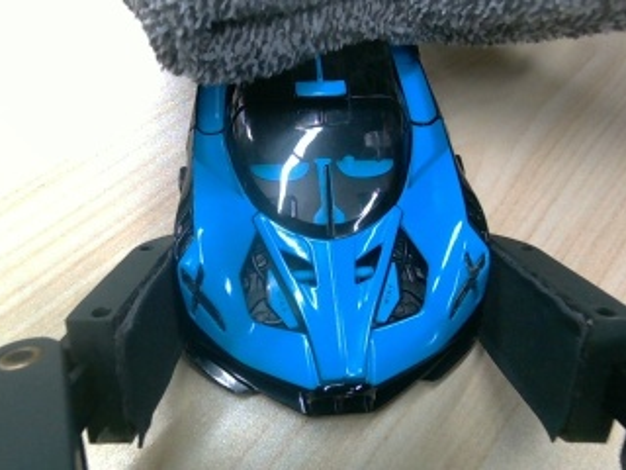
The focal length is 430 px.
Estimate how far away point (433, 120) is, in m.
0.095
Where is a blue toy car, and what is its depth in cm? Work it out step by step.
Location: (331, 230)
Edge pixels: (176, 277), (473, 198)
Span in pixels = √((473 − 176)² + (277 − 198)²) = 307 px
Actual span ≈ 6.0 cm
Distance from the camera = focal length × actual span / span in pixels = 430 × 6.0 / 307 = 8.4 cm
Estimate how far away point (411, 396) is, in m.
0.097
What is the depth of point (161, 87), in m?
0.147
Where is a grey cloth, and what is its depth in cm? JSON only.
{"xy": [222, 40], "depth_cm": 8.7}
